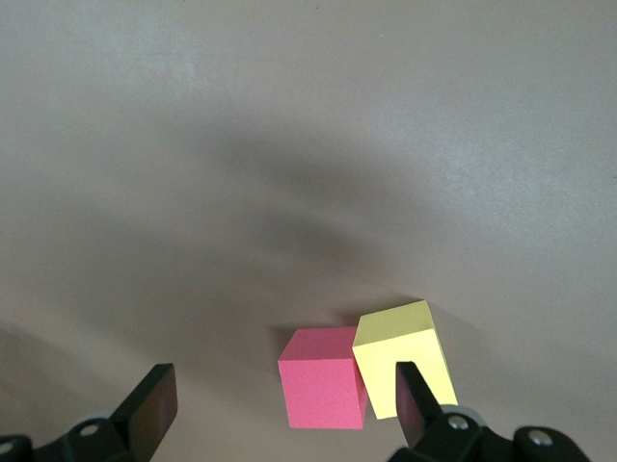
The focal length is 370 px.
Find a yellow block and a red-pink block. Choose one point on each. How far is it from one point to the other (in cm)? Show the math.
Yellow block: pixel (397, 334), depth ~ 27.2 cm
Red-pink block: pixel (324, 390), depth ~ 28.9 cm
Difference in the image plane ~ 7.2 cm
Depth difference = 28.9 - 27.2 = 1.7 cm
Straight-line distance = sqrt(difference in the image plane**2 + depth difference**2) = sqrt(7.2**2 + 1.7**2) = 7.4 cm
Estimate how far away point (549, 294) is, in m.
0.296
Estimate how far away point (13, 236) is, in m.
0.408
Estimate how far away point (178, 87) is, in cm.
33.6
